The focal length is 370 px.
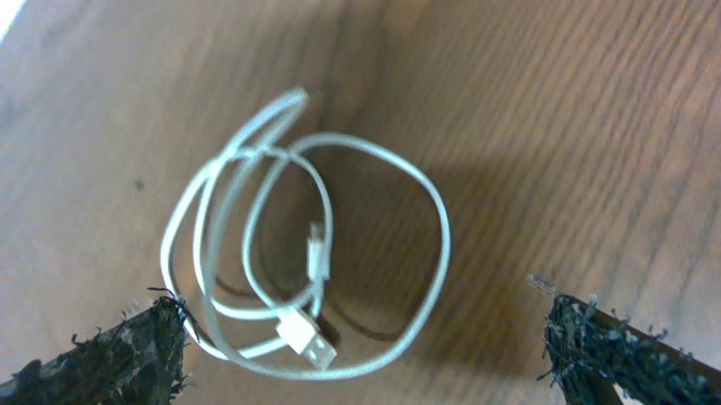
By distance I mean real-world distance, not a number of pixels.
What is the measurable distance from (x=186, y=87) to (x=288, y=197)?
10.2cm

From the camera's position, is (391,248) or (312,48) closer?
(391,248)

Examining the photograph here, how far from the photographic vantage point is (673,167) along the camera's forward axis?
4.84 inches

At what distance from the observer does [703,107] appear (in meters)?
0.123

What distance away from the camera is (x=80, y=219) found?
0.742 ft

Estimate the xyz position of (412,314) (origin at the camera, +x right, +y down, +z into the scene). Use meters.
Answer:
(0.022, 0.045, 0.144)

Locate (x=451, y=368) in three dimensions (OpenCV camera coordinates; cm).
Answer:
(3.5, 6.3, 13.6)

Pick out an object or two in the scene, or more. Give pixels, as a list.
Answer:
- white cable (305, 270)

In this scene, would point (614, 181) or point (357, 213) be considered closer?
point (614, 181)

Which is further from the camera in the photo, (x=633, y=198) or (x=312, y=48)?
(x=312, y=48)

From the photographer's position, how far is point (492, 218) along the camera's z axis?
13.9cm

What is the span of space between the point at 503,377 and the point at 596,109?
10.4cm

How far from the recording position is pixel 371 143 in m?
0.162

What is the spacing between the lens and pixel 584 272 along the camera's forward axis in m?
0.127

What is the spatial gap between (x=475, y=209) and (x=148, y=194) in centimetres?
17.9

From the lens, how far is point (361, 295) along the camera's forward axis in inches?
6.03

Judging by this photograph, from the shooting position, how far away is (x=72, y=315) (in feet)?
0.701

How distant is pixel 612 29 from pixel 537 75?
1.19 inches
